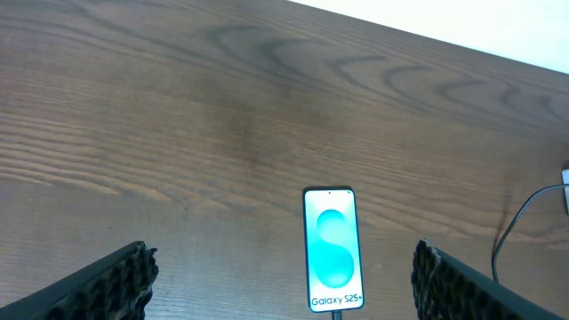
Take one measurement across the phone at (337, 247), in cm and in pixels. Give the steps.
True size ≈ 7.7 cm
Opposite edges: (305, 250), (360, 246)
Size in the image = √((360 − 305)² + (250 − 246)²) = 55 px
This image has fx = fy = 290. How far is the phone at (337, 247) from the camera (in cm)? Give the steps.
Distance from the camera = focal length × true size ÷ size in the image = 290 × 7.7 ÷ 55 = 40.6 cm
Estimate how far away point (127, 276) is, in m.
0.087
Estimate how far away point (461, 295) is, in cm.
7.7
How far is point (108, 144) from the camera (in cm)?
36.7
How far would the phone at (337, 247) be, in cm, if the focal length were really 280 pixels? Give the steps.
Distance from the camera = focal length × true size ÷ size in the image = 280 × 7.7 ÷ 55 = 39.2 cm
